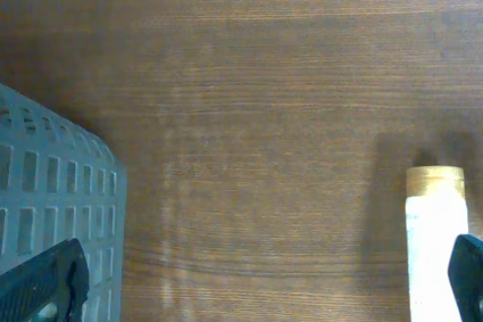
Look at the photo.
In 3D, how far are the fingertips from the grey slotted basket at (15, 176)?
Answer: It's 19.4 cm.
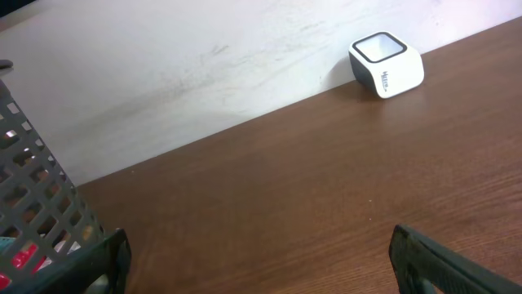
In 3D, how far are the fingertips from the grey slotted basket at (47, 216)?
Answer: It's 31.3 cm.
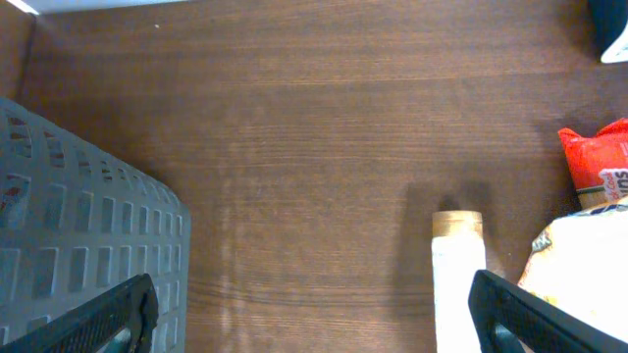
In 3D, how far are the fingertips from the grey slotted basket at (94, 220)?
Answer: It's 19.4 cm.
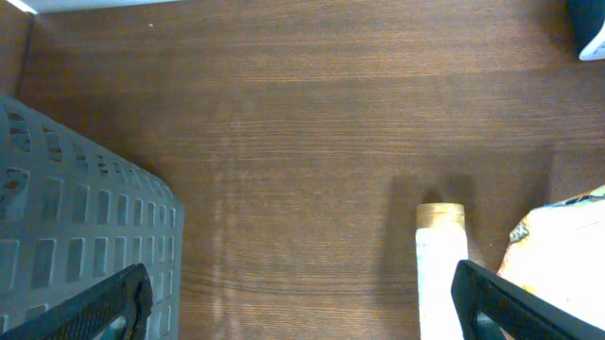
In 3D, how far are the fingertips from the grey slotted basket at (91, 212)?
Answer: It's 19.4 cm.
